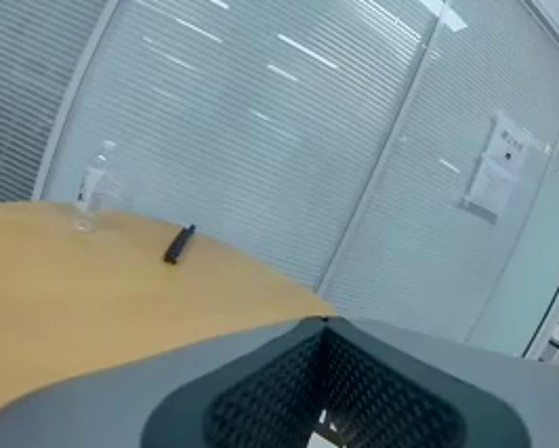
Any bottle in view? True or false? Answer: True
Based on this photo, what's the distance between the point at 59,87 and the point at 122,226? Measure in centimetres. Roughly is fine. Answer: Straight line: 51 cm.
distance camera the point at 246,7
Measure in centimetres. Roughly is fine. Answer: Approximately 91 cm.
